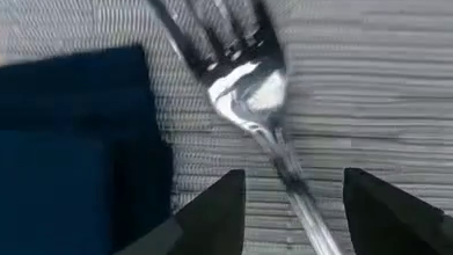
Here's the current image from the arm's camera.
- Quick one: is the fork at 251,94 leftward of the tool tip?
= yes
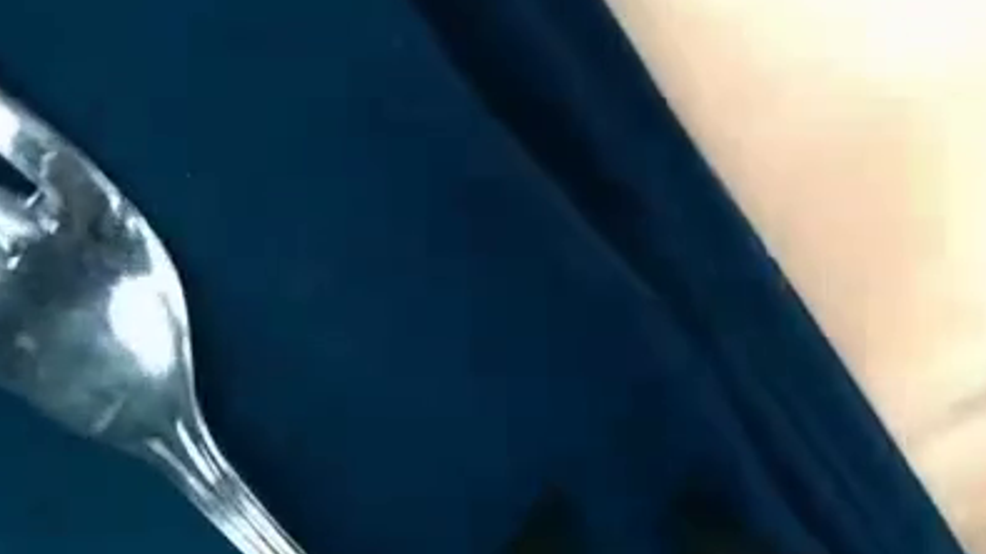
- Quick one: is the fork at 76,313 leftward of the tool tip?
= yes
